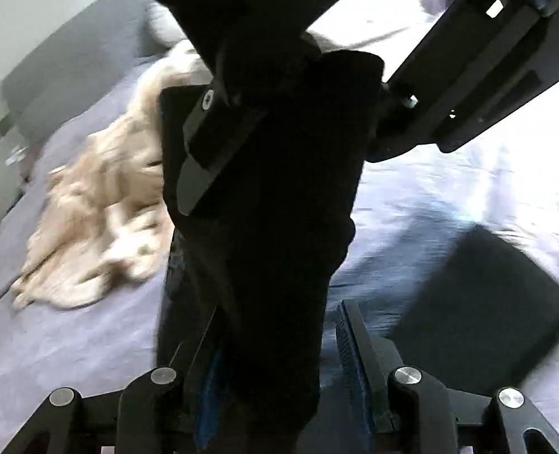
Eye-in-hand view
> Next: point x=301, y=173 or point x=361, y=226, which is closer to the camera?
point x=301, y=173
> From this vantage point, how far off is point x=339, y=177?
81 mm
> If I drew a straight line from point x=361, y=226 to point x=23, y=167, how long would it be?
1853 mm
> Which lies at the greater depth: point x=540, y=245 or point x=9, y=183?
point x=9, y=183
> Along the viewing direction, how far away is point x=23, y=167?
1453 mm
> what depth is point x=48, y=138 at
1429 mm
